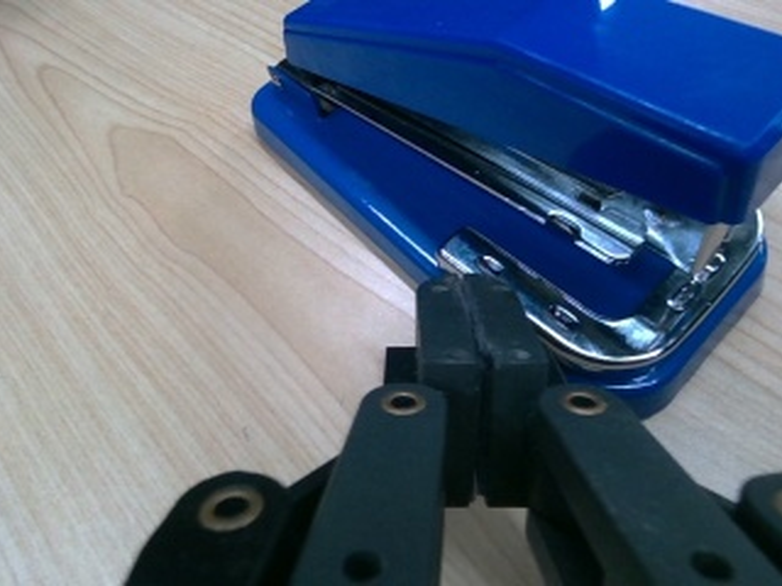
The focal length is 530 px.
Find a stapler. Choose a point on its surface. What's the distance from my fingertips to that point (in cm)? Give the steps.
Where the fingertips would meet: at (461, 323), depth ≈ 11.2 cm
Stapler: at (487, 172), depth ≈ 10.0 cm
Forward = object depth - fingertip depth = 10.0 - 11.2 = -1.2 cm
Right of the fingertips ≈ 0.4 cm
Down from the fingertips ≈ -2.9 cm
Total distance = √(forward² + right² + down²) = √((-1.2)² + 0.4² + (-2.9)²) = 3.2 cm
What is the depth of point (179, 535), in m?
0.05
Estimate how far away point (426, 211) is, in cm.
12.2
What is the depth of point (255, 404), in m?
0.12
